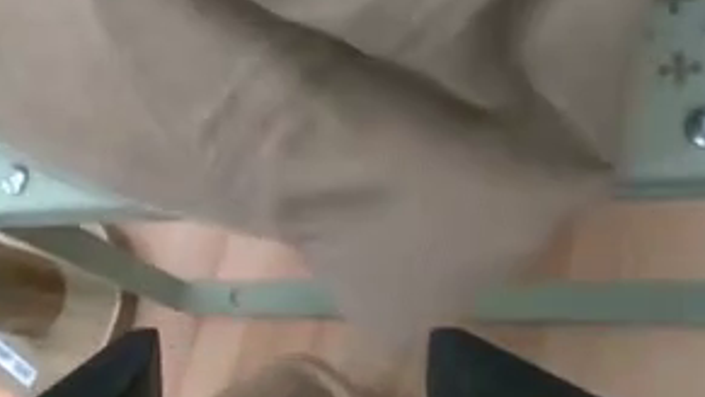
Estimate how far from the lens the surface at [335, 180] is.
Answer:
14.0 cm
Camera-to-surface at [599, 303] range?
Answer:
30.4 cm
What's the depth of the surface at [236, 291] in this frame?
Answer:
34.5 cm
